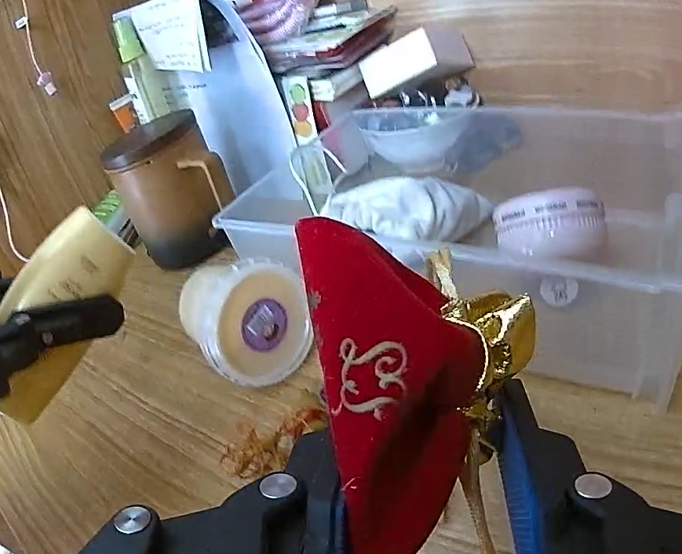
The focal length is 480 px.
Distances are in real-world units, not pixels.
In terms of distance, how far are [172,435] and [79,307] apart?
0.351 feet

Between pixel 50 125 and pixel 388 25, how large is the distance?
1.191 ft

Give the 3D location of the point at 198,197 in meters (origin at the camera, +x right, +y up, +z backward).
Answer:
(-0.117, 0.063, -0.376)

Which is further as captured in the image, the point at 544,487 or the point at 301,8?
the point at 301,8

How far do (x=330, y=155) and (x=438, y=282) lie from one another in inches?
10.47

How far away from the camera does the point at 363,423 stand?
7.9cm

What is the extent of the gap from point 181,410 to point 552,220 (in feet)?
0.762

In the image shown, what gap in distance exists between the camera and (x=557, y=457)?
7.9cm

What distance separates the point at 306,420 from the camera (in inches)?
8.75

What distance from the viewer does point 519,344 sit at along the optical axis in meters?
0.096

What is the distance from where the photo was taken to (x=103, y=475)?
0.815ft

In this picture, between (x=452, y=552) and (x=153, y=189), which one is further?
(x=153, y=189)

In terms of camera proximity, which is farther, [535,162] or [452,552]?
[535,162]

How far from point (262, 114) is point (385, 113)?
120mm

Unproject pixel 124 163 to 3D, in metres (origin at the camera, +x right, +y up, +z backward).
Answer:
(-0.170, 0.085, -0.341)

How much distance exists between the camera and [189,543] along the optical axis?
0.071 meters

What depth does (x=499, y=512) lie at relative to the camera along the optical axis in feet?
0.572

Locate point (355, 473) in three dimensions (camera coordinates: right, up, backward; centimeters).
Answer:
(0.1, -3.3, -7.7)

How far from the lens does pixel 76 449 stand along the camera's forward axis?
0.272 m

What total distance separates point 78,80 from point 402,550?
543 mm

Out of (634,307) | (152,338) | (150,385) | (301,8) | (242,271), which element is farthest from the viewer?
(301,8)

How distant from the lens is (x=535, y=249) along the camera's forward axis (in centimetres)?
21.7

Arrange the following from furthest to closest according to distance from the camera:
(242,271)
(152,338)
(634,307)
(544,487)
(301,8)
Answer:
(301,8) > (152,338) > (242,271) > (634,307) > (544,487)
